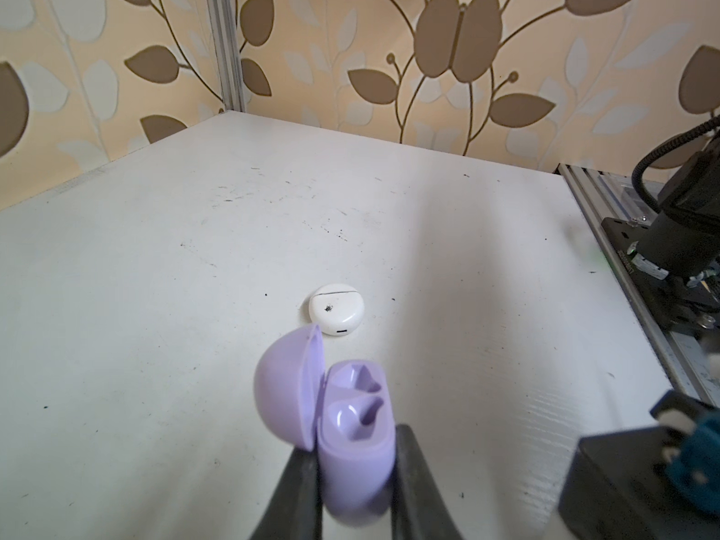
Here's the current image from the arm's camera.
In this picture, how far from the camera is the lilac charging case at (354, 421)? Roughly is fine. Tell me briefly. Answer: Looks like 0.08 m.
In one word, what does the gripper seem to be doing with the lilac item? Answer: Holding
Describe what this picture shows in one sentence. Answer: A gripper holds an open lilac earbud case with empty slots above a scuffed white table, with a small white case lying beyond it and leaf-patterned wallpaper behind.
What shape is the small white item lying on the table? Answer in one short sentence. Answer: It is round.
